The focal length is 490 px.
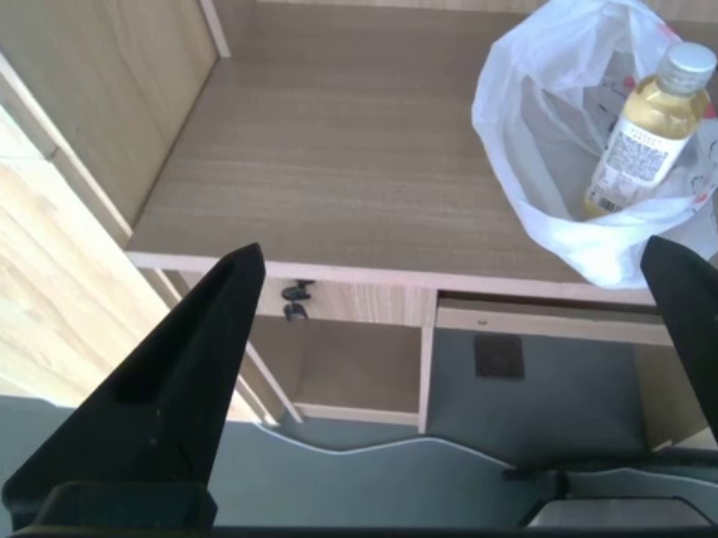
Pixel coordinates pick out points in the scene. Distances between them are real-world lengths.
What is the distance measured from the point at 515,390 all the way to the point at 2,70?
3.412 ft

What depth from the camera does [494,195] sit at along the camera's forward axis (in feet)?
1.732

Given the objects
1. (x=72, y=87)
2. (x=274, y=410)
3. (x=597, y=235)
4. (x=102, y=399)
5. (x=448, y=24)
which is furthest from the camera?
(x=274, y=410)

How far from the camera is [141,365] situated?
0.089m

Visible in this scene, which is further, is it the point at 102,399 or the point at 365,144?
the point at 365,144

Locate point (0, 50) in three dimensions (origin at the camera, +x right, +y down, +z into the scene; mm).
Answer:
(-249, -153, 374)

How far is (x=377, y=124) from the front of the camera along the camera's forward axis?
600 millimetres

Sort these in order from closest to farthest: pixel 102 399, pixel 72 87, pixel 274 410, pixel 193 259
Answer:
pixel 102 399
pixel 72 87
pixel 193 259
pixel 274 410

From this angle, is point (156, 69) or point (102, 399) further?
point (156, 69)

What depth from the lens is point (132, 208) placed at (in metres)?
0.534

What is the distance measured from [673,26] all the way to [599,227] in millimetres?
501

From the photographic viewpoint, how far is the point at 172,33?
0.581m

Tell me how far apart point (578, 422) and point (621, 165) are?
0.796m

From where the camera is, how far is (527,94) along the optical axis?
585 millimetres

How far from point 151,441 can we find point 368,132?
549 mm

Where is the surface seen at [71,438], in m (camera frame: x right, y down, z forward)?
(-0.042, 0.025, 0.077)

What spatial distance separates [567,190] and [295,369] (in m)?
0.679

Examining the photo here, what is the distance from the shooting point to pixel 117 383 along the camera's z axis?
8.6 centimetres

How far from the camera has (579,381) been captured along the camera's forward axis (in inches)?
43.84

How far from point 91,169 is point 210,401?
44.4cm

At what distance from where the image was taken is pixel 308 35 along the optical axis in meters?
0.715

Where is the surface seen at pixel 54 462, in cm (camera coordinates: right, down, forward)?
(-4.3, 2.7, 7.3)
